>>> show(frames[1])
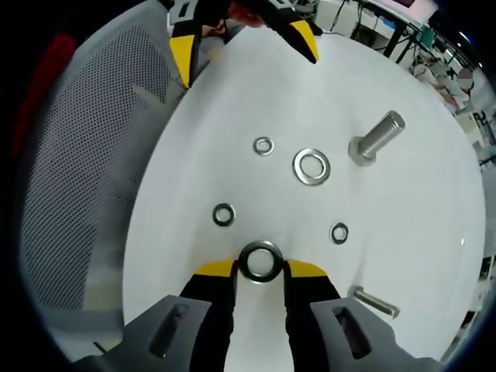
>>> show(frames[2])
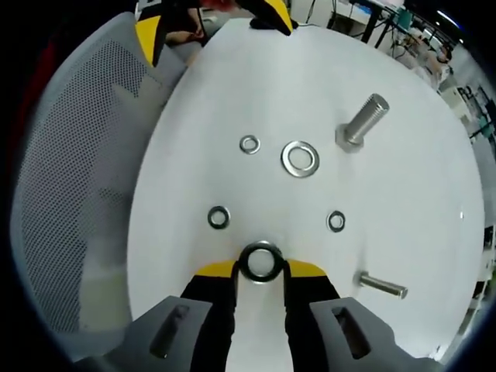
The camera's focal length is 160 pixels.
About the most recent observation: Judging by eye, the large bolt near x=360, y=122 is 11.2 centimeters from the camera.
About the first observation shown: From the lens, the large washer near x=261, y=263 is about 12.4 centimeters away.
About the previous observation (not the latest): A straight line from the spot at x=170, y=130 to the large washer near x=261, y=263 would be 16.4 centimeters long.
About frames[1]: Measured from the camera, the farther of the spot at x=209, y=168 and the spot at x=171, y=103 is the spot at x=171, y=103.
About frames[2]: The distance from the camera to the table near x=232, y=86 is 17.1 centimeters.
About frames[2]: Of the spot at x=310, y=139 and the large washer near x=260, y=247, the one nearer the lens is the large washer near x=260, y=247.
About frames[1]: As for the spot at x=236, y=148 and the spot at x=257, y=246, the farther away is the spot at x=236, y=148.
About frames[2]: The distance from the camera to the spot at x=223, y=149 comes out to 14.9 centimeters.
